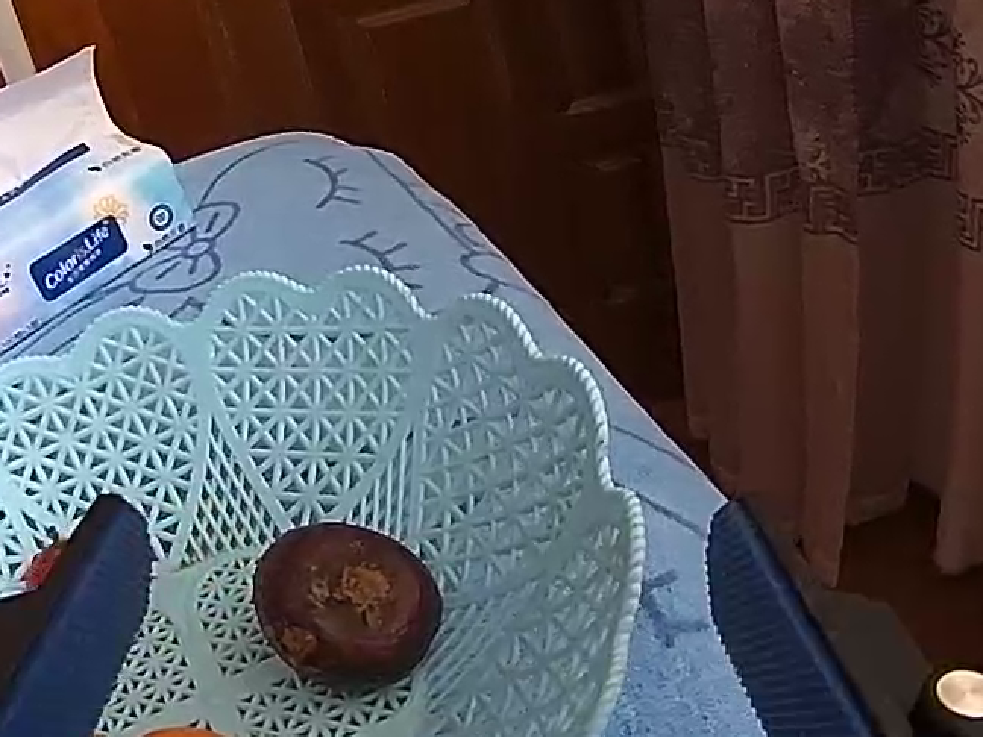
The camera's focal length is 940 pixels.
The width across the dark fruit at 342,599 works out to 4 cm.
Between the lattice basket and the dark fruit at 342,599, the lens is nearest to the dark fruit.
